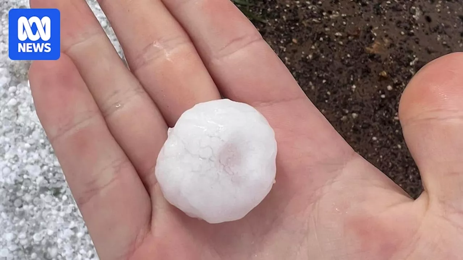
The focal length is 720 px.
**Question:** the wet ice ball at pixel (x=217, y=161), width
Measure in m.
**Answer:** 0.041

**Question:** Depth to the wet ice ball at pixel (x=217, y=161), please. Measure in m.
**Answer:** 0.235

